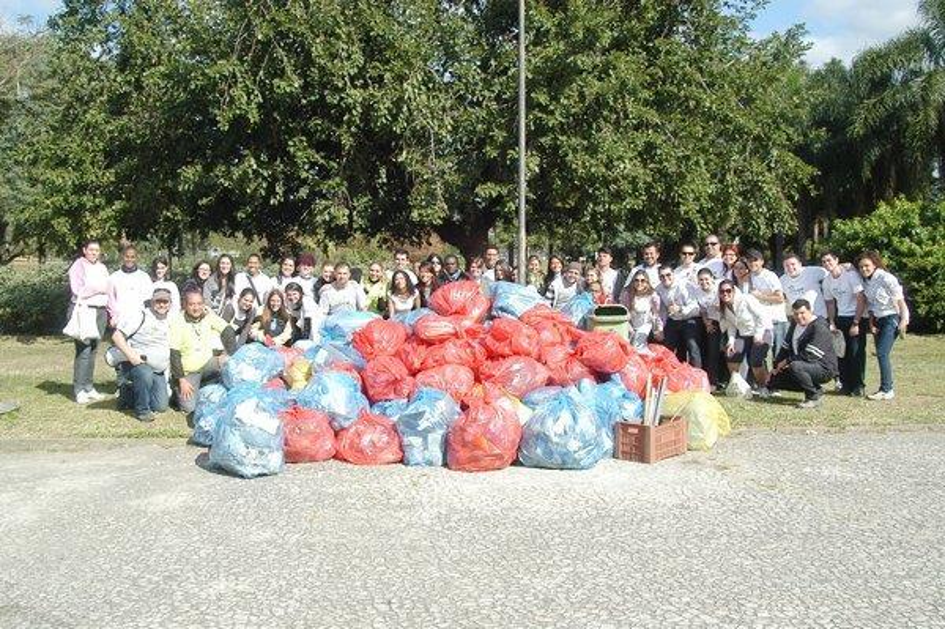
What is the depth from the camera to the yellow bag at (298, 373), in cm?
873.4
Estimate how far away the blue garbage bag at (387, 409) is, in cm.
784.8
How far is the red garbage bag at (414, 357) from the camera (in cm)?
838.3
